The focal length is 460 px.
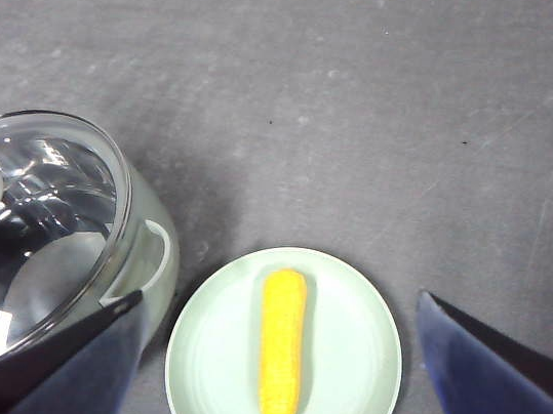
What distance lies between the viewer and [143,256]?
0.366 metres

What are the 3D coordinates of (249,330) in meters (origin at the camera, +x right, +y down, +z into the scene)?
(-0.025, 0.115, 0.427)

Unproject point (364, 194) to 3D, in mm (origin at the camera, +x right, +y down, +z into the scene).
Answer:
(95, -14, 494)

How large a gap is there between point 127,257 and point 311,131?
284mm

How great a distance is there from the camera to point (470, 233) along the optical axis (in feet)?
1.482

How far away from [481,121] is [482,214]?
12.5cm

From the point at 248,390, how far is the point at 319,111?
334mm

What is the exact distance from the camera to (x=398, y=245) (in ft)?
1.497

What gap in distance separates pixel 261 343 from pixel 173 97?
368 mm

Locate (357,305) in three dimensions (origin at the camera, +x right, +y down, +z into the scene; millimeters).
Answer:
(74, 90, 419)

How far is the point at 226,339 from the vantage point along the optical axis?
425 mm

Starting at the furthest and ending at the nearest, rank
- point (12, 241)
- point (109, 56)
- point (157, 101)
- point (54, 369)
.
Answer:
point (109, 56)
point (157, 101)
point (12, 241)
point (54, 369)

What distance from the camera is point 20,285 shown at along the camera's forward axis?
48.1 centimetres

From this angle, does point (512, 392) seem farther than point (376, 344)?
No

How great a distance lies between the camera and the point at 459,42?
23.48 inches

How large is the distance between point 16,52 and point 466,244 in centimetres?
69.9

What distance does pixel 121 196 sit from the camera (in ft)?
1.207

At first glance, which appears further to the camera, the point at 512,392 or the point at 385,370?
the point at 385,370

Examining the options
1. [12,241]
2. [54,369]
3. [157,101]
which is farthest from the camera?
[157,101]

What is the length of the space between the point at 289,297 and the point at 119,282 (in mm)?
141

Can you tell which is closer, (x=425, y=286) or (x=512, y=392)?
(x=512, y=392)

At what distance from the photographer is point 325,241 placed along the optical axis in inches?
18.52

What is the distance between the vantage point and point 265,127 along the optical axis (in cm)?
56.7
